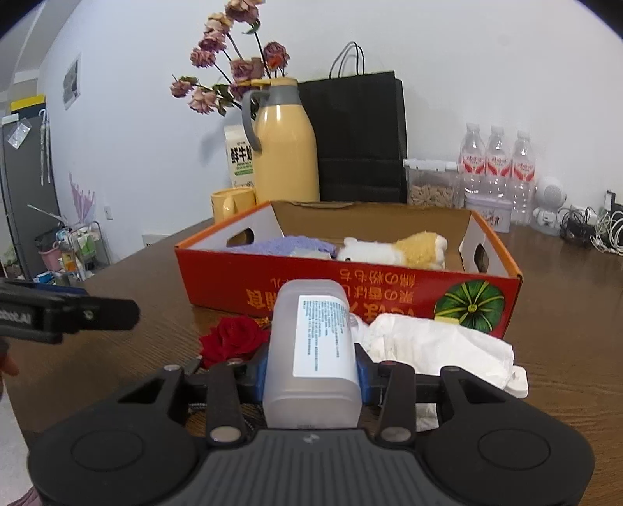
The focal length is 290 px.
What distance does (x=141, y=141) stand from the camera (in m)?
1.01

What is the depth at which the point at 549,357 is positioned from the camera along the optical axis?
189 mm

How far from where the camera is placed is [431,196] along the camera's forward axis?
541 mm

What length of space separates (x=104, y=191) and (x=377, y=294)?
1.76 meters

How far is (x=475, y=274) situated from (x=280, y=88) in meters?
0.52

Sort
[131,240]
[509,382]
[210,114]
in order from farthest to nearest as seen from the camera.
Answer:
[131,240] > [210,114] > [509,382]

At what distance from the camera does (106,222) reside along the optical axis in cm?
141.7

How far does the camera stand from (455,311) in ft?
0.68

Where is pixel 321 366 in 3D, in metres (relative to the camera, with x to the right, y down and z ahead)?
(0.003, 0.031, 0.102)

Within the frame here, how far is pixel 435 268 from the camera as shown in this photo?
270mm

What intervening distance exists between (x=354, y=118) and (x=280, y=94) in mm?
172

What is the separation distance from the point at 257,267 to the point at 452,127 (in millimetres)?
602

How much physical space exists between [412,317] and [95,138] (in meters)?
1.86

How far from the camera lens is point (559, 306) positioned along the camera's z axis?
254 millimetres

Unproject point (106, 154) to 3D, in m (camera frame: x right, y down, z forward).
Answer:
(-1.130, -0.695, 1.177)

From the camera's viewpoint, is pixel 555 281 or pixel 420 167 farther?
pixel 420 167

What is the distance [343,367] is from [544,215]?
68.4cm

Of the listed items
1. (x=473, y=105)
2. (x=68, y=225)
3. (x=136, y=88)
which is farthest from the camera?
(x=68, y=225)

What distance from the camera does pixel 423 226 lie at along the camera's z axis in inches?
15.82

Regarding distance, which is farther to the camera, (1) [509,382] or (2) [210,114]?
(2) [210,114]

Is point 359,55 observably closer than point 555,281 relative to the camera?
No

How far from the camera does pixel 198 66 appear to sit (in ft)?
1.84

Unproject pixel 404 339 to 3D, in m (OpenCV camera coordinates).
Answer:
(0.065, 0.041, 0.195)
